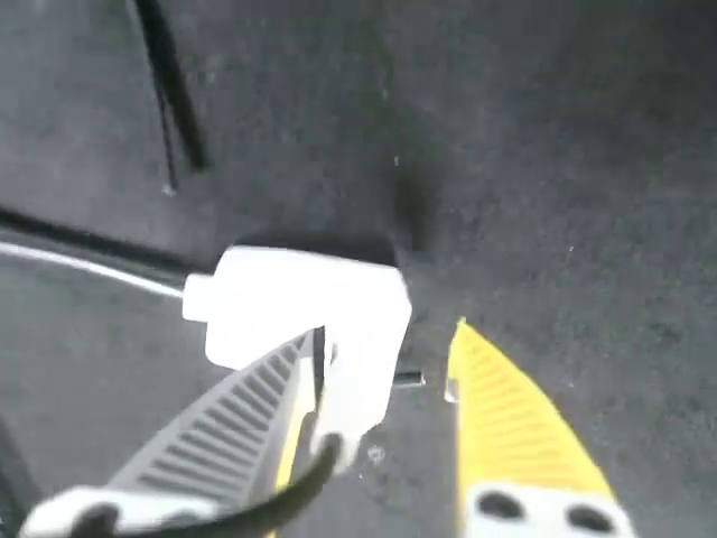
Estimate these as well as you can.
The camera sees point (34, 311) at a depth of 5.7 inches.
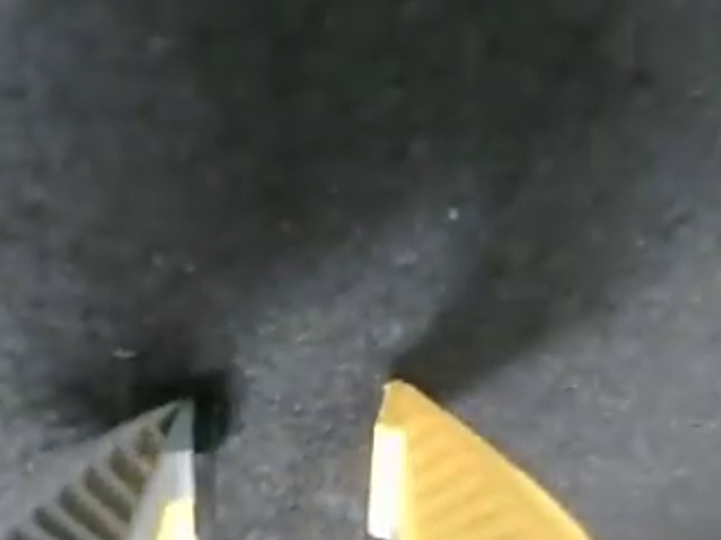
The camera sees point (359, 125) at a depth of 4.0 inches.
